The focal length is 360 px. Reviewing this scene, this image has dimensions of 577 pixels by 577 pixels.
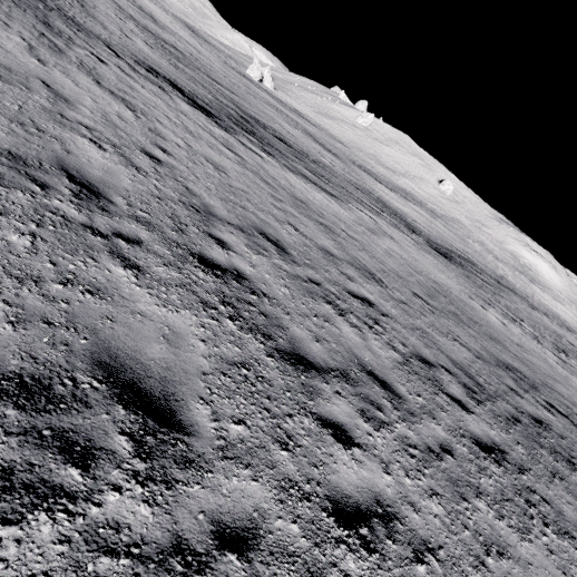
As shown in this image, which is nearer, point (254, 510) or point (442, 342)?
point (254, 510)

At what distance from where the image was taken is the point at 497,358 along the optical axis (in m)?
12.0

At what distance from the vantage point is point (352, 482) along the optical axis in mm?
3826

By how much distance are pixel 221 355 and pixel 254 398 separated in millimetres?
669

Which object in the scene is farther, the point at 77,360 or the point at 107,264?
the point at 107,264

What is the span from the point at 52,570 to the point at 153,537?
0.61 metres

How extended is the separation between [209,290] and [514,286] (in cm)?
4749

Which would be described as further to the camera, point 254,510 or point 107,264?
point 107,264

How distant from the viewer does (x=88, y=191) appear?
18.4 feet

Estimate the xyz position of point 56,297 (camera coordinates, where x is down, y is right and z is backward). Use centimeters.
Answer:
(10, -236, -356)

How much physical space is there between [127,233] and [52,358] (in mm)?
2677

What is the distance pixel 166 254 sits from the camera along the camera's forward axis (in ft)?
17.8

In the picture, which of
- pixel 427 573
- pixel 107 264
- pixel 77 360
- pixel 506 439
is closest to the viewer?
pixel 77 360

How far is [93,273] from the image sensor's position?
4.16m

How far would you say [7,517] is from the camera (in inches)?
79.2

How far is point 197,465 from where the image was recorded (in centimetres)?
297

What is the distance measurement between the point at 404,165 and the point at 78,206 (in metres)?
80.6

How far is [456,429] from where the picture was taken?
6249 mm

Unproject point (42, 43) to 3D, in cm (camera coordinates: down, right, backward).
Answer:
(-705, -714, -1071)

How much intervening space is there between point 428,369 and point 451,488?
10.6 ft

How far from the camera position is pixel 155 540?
2.35 meters

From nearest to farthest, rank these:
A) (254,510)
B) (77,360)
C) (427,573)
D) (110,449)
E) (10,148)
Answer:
(110,449), (254,510), (77,360), (427,573), (10,148)

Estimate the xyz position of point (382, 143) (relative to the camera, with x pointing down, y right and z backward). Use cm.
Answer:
(-3143, 2045, -8082)
